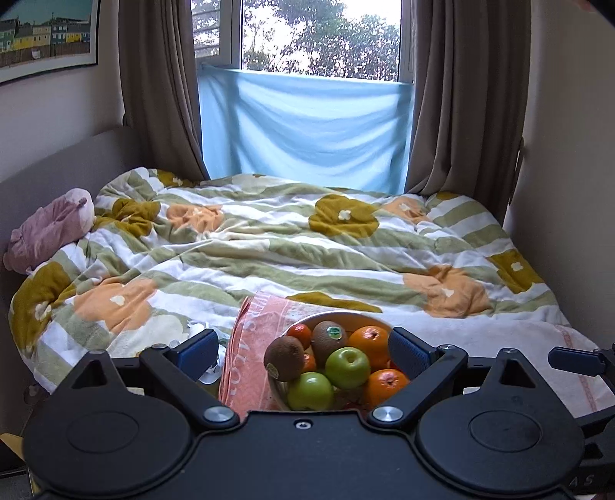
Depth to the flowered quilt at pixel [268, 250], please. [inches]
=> Somewhere near 35.6 in.
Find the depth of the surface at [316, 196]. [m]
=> Roughly 1.173 m from the viewpoint.
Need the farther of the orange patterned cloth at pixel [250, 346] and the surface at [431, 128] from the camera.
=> It would be the surface at [431, 128].
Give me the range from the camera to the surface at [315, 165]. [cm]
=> 153.1 cm from the camera.
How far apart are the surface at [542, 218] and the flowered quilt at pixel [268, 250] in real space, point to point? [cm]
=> Just about 125.4 cm.
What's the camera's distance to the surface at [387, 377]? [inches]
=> 12.2 in or so.
